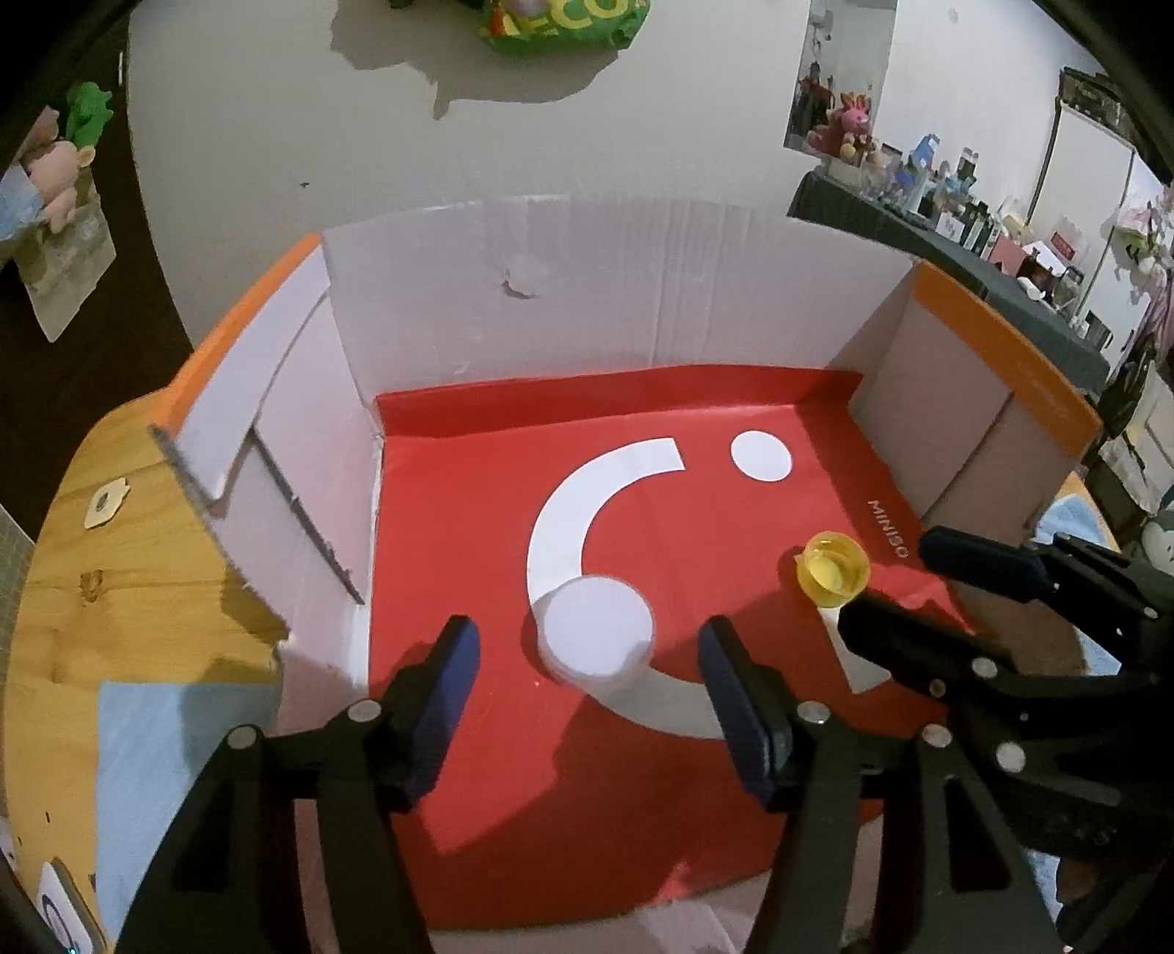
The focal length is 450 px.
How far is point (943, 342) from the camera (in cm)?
16.2
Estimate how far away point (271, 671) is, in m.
0.138
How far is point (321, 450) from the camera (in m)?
0.131
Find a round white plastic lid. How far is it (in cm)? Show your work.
Pixel: (593, 637)
Opposite edges: (565, 583), (628, 687)
Apparent size = sqrt((628 - 565)**2 + (687 - 583)**2) = 122 px
Actual size ~ 4.1 cm
Depth = focal length * actual size / apparent size = 450 * 4.1 / 122 = 15.1 cm
